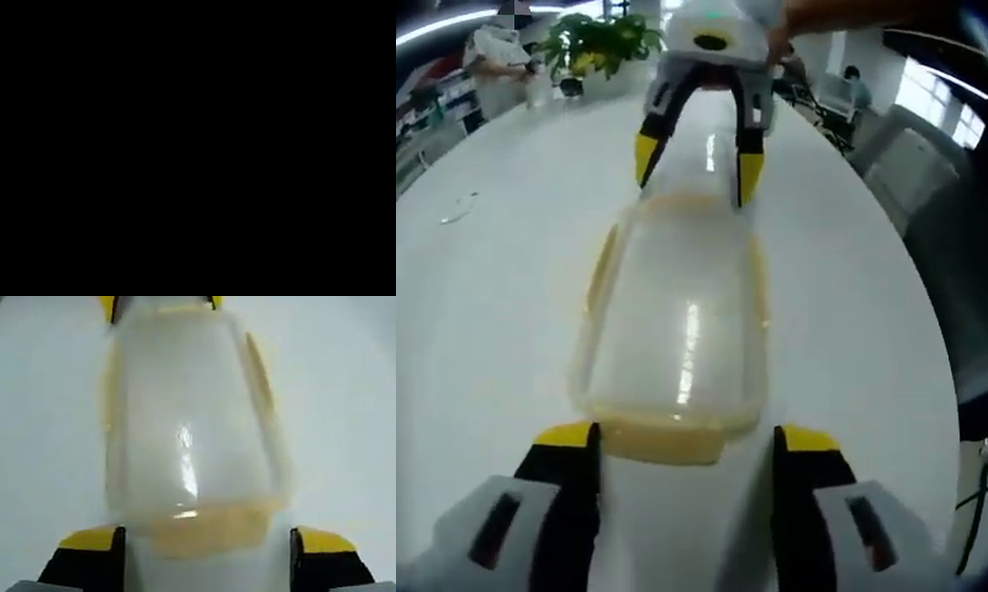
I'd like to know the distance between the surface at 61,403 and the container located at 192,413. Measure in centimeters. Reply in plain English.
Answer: Around 10.1 cm, point to point.
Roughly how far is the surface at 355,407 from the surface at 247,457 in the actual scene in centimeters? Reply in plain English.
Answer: Somewhere around 10.5 cm.
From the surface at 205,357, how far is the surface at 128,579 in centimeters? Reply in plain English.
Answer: Roughly 16.6 cm in a straight line.
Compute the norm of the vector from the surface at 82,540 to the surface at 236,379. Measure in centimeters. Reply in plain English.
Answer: About 14.8 cm apart.
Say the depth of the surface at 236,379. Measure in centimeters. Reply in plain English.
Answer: Approximately 18.7 cm.
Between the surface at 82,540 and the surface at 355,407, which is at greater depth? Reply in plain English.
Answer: the surface at 355,407
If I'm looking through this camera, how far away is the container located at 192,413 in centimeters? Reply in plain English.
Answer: I'd say 17.3 cm.
